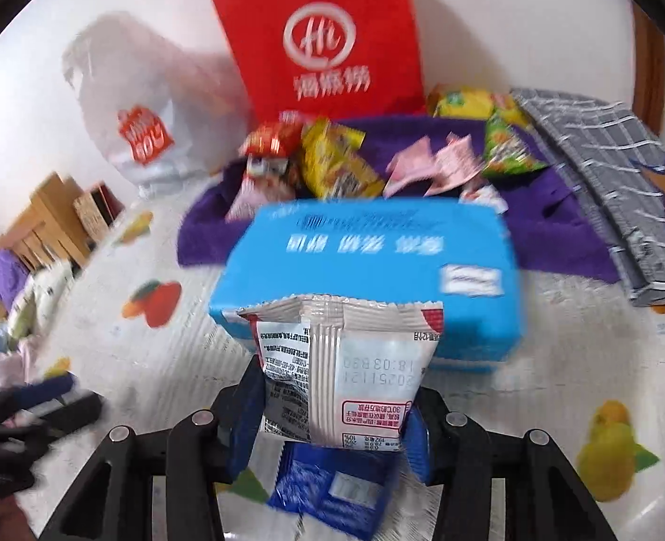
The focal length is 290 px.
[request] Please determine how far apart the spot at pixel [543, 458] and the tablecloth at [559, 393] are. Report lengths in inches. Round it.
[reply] ~4 inches.
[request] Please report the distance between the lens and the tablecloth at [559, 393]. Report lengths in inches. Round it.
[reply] ~5 inches.
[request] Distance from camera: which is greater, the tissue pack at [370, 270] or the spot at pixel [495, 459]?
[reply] The tissue pack at [370, 270].
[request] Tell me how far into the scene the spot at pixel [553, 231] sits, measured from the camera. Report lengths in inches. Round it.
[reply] ~6 inches.
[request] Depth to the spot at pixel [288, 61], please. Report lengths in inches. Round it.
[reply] ~11 inches.
